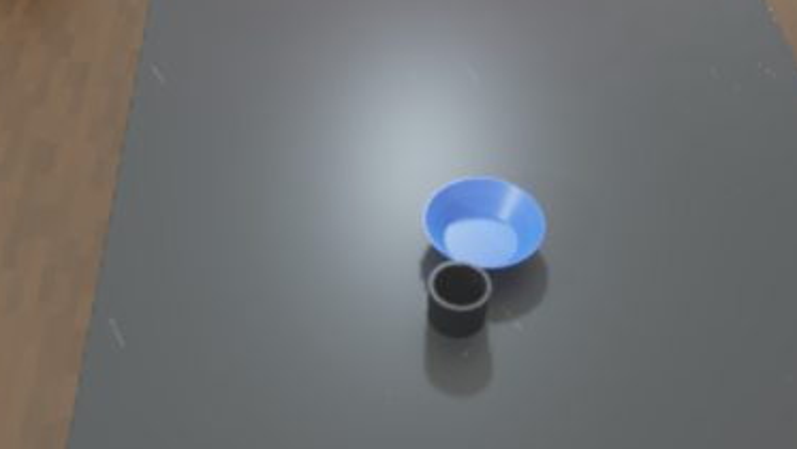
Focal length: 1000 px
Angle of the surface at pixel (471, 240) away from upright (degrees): 90 deg
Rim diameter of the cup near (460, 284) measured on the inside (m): 0.042 metres
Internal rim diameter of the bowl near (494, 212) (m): 0.098 metres
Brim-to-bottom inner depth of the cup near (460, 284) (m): 0.034 metres
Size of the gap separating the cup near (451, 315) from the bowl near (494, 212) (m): 0.006 metres
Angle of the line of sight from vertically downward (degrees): 42 deg
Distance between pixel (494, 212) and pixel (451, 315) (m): 0.139 metres
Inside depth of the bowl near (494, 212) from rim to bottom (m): 0.024 metres
